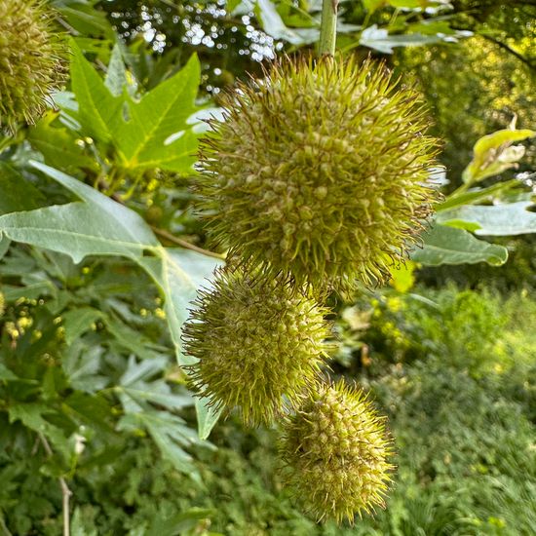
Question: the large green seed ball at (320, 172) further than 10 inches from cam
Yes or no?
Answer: no

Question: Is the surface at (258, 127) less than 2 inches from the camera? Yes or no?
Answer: no

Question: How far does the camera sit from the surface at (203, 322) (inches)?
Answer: 5.8 inches

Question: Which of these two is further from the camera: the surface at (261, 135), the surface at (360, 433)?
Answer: the surface at (360, 433)

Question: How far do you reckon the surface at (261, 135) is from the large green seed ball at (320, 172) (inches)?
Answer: 0.4 inches

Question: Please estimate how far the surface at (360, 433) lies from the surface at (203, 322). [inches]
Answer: 1.3 inches

